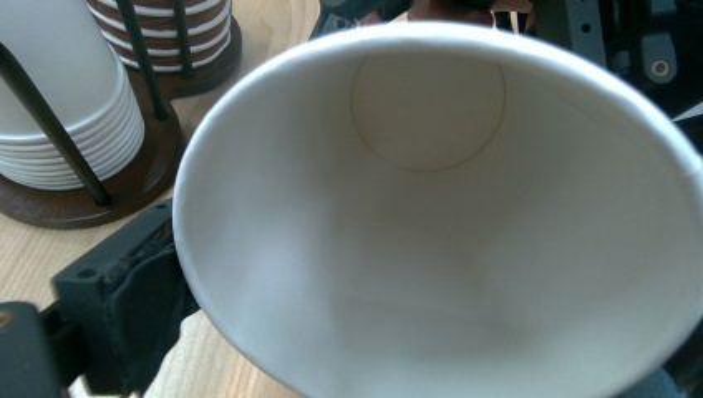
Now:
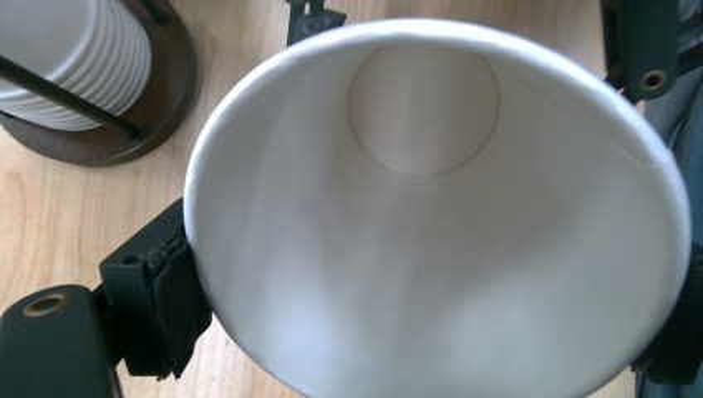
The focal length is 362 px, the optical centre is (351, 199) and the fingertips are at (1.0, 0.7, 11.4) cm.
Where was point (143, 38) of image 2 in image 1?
[141, 125]
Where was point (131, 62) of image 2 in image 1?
[128, 139]
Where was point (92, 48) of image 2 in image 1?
[104, 118]
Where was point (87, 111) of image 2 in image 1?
[79, 168]
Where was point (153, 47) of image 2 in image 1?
[146, 134]
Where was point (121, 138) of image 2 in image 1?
[89, 203]
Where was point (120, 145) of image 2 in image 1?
[85, 209]
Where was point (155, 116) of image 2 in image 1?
[129, 190]
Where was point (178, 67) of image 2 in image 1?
[164, 153]
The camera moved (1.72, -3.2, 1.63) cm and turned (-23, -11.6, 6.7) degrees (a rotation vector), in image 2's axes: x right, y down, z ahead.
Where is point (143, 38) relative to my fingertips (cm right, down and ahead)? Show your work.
Same point in image 1: (141, 125)
Lens distortion: small
With the camera's turn undone = (141, 125) rotated by (23, 11.6, -6.7) degrees = (190, -8)
Disparity in x = 190 - 143 = 47 px
Pixels from centre = 190 - 351 = -161 px
Depth = (focal length * move right - pixels from centre * move ahead) / disparity = (362 * 1.72 - (-161) * 1.63) / 47 = (622.64 - (-262.43)) / 47 = 885.07 / 47 = 18.8 cm
Right of the camera ~ -11.0 cm
Down from the camera ~ -8.4 cm
From the fingertips = (right, down, depth) - fingertips = (-11.0, -8.4, 18.8) - (1.0, 0.7, 11.4) = (-12.0, -9.1, 7.4) cm
Between the fingers? no
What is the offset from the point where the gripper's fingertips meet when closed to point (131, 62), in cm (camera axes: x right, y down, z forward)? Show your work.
Same point in image 1: (128, 139)
Lens distortion: small
With the camera's turn undone = (128, 139) rotated by (23, 11.6, -6.7) degrees = (183, 11)
Disparity in x = 183 - 131 = 52 px
Pixels from centre = 183 - 351 = -168 px
Depth = (focal length * move right - pixels from centre * move ahead) / disparity = (362 * 1.72 - (-168) * 1.63) / 52 = (622.64 - (-273.84)) / 52 = 896.48 / 52 = 17.2 cm
Right of the camera ~ -10.6 cm
Down from the camera ~ -6.6 cm
From the fingertips = (right, down, depth) - fingertips = (-10.6, -6.6, 17.2) - (1.0, 0.7, 11.4) = (-11.6, -7.3, 5.8) cm
Between the fingers? no
